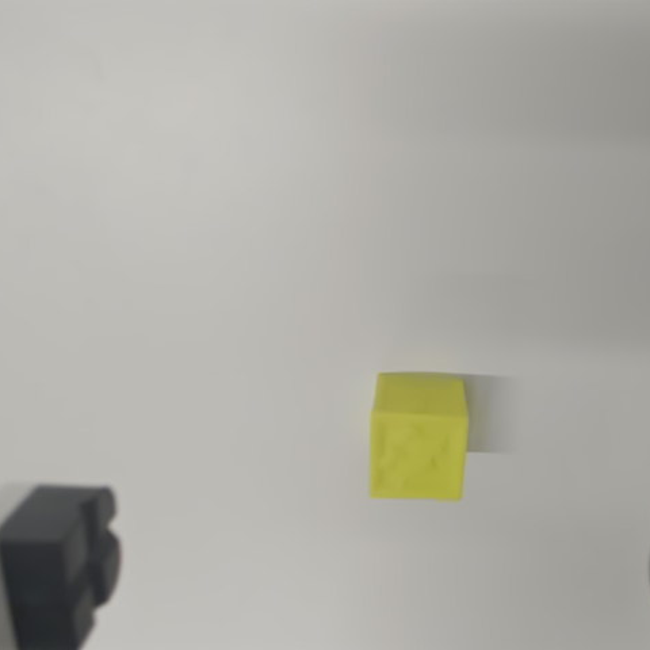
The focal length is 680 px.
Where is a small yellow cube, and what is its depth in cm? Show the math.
Position in the image: (419, 427)
Endpoints: (419, 374), (419, 497)
Size in pixels = 497 - 374 = 123 px
Physical size ≈ 7.6 cm
Depth = focal length · physical size / size in pixels = 680 · 7.6 / 123 = 42.0 cm
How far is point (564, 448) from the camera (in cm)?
44.6
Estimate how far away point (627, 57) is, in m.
0.368
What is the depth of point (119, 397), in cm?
44.2
